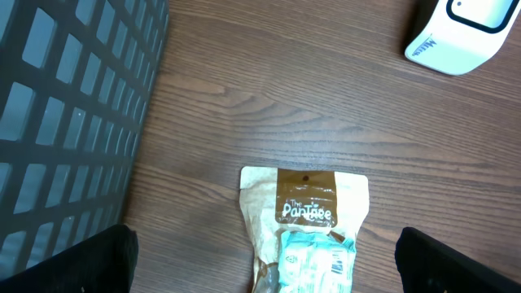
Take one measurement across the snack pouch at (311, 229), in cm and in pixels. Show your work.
Actual size ≈ 12.9 cm
Edges: (247, 229), (358, 229)
Apparent size = 358 − 247 = 111 px
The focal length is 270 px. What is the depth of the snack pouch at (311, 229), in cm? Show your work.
Distance = focal length × actual size ÷ apparent size = 270 × 12.9 ÷ 111 = 31.4 cm
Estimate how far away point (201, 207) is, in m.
0.325
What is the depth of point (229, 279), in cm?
31.8
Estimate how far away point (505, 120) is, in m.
0.359
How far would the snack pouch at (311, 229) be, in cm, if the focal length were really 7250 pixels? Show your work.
Distance = focal length × actual size ÷ apparent size = 7250 × 12.9 ÷ 111 = 842.6 cm
